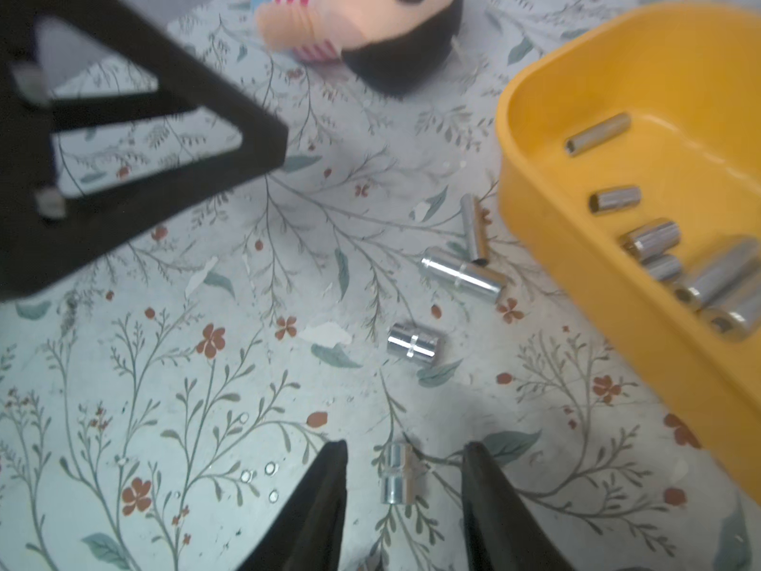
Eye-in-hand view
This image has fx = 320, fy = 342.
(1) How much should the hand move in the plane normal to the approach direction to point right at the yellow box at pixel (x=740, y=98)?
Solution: 20.0 centimeters to the right / 9.3 centimeters up
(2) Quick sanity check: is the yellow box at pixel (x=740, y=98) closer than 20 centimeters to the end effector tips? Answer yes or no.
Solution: no
